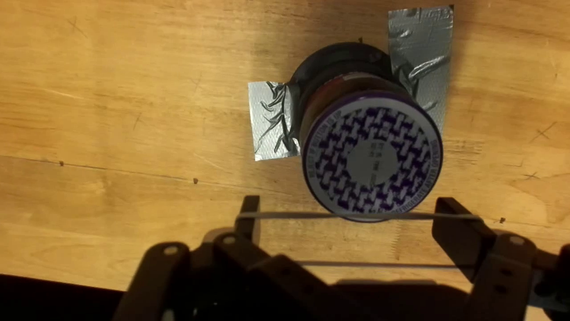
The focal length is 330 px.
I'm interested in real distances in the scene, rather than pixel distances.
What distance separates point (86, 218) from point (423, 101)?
1.120ft

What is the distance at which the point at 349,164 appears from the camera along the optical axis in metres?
0.162

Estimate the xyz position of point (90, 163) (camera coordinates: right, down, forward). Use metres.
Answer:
(-0.189, 0.002, 0.315)

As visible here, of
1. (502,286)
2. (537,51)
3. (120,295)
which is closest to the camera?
(502,286)

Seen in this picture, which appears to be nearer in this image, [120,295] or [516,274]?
[516,274]

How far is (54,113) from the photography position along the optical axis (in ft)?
0.984

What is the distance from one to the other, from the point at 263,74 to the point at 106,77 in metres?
0.138

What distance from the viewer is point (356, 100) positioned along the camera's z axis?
0.153m

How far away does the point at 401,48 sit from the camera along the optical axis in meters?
0.252

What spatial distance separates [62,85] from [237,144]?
16.2cm

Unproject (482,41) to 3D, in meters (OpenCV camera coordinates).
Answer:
(0.150, -0.092, 0.250)

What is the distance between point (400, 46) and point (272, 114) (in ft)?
0.377

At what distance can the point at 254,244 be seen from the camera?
0.112m

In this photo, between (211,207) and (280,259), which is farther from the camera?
(211,207)

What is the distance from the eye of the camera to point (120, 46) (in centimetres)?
27.4

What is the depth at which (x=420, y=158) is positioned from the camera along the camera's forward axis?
0.158m

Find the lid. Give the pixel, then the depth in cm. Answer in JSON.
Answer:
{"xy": [373, 160], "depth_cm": 16.1}

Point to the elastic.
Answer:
(290, 215)

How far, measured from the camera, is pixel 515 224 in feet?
0.979
